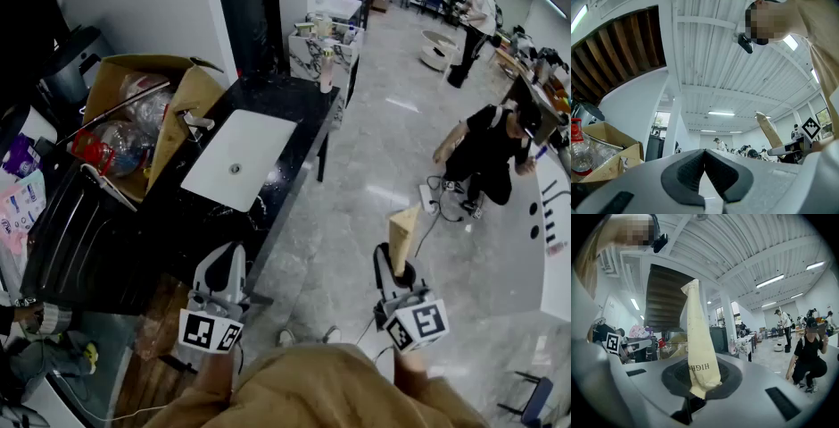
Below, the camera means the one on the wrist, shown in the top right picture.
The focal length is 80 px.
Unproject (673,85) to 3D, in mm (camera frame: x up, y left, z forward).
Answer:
(619, 871, 2018)

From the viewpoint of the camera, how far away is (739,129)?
590.2 centimetres

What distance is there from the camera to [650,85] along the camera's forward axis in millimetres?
1431

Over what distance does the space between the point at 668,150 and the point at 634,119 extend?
3.512 feet

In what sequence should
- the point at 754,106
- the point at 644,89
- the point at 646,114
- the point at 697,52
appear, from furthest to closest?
the point at 754,106 → the point at 697,52 → the point at 644,89 → the point at 646,114

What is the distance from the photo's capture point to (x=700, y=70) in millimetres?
1914

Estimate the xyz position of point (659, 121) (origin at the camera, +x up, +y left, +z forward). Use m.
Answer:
(-1.409, 4.449, 6.673)

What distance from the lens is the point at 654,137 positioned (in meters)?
1.234

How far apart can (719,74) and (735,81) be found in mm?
578

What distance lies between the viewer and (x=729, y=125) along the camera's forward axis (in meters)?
5.524

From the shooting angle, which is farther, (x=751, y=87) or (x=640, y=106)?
(x=751, y=87)

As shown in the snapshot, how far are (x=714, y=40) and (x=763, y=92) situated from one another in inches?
100.90

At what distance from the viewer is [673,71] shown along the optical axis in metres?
1.646

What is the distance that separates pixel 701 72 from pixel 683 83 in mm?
689

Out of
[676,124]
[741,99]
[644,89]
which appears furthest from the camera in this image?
[741,99]

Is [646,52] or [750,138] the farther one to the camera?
[750,138]

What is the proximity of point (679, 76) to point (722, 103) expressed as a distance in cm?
211.0

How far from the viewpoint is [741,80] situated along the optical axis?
2.159m

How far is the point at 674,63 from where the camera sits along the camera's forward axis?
4.834 feet

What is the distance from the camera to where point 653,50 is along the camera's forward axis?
1181 mm

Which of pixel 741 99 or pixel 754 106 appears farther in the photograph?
pixel 754 106

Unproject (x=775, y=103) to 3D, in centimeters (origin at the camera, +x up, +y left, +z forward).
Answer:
(18.8, -321.3, 275.1)

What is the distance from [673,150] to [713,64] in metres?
2.409
